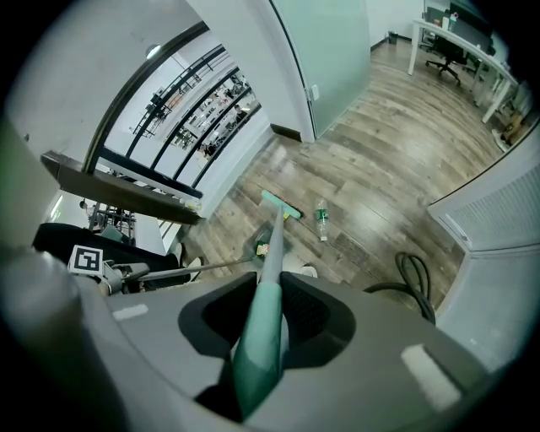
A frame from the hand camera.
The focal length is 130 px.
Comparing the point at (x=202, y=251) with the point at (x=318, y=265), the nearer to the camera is the point at (x=318, y=265).
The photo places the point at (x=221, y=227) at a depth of 1068mm.
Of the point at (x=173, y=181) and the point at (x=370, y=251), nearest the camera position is the point at (x=370, y=251).
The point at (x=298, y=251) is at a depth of 774mm.
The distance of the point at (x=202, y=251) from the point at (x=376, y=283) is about 1361mm.
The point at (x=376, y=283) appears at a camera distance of 546mm.
